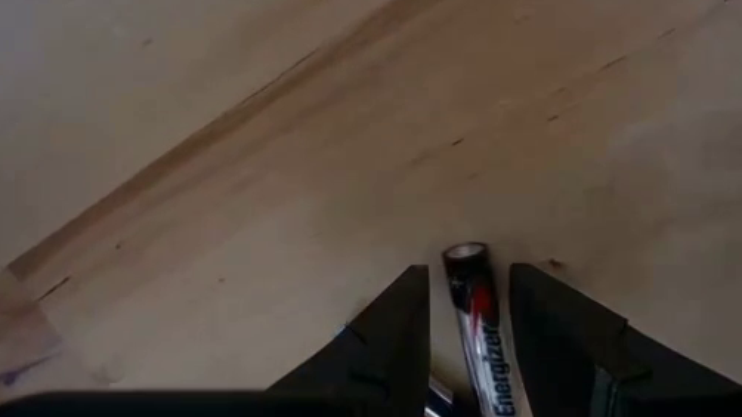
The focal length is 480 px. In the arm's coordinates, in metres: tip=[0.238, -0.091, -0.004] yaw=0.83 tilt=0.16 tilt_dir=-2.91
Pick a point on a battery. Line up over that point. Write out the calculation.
Battery: pixel (467, 265)
Going straight down, the gripper lands at: (464, 287)
Gap right in the image ≈ 0.001 m
Gap up in the image ≈ 0.006 m
Image right, in the arm's axes = (cos(yaw), sin(yaw)) = (cos(0.83), sin(0.83)) = (0.675, 0.738)
Image up, in the arm's axes = (-sin(yaw), cos(yaw)) = (-0.738, 0.675)
Move = gap right × image right + gap up × image up = 0.001 × (0.675, 0.738) + 0.006 × (-0.738, 0.675) = (-0.004, 0.005) m
Target = tip + move = (0.238, -0.091) + (-0.004, 0.005) = (0.234, -0.086) m
Distance to move = √((-0.004)² + 0.005²) = 0.006 m
Lined up already (within 0.02 m)? 0.006 < 0.02, so yes
